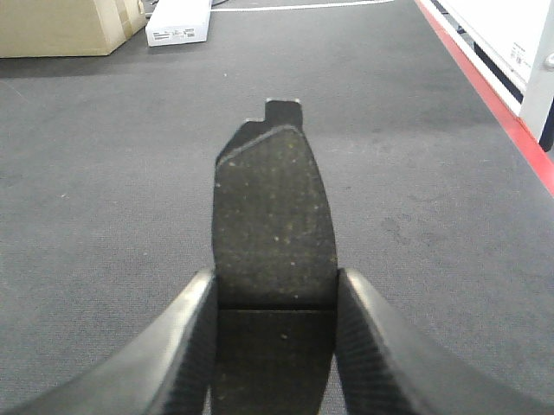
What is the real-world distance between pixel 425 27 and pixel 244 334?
102.5 centimetres

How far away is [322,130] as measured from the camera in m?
0.651

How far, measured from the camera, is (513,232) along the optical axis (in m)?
0.448

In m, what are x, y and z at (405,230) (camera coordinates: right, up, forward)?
(0.139, -0.040, 0.464)

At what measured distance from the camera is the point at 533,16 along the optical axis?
0.627 m

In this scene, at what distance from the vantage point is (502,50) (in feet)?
2.421

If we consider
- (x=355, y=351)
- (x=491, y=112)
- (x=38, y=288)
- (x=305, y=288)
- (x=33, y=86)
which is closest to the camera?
(x=355, y=351)

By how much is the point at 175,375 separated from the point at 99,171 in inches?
23.03

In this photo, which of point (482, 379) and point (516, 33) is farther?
point (516, 33)

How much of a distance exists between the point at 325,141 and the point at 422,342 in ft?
1.816

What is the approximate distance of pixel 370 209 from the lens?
49.5cm

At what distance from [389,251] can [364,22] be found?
0.783 meters

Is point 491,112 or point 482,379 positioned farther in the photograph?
point 491,112

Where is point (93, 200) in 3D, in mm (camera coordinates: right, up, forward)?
(-235, -8, 552)

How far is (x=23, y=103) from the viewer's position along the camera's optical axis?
2.672ft

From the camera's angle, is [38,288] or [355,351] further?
[38,288]

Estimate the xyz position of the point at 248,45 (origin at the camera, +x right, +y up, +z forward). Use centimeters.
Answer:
(-6.4, 34.2, 98.7)

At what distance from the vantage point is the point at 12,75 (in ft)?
3.069

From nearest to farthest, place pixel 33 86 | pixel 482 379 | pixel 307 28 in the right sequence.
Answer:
pixel 482 379
pixel 33 86
pixel 307 28

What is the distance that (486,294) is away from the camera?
1.280ft

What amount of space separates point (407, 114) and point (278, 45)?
1.383 ft

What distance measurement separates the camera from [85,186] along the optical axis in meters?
0.579

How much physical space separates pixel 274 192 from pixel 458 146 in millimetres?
523
